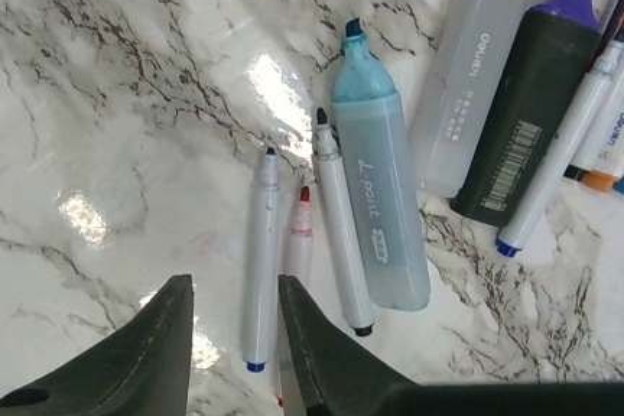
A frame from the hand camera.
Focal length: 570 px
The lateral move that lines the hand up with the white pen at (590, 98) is 12.1 centimeters to the right.
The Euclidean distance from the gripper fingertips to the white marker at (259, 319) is 6.5 centimeters.
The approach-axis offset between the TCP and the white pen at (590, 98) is 7.3 centimeters.
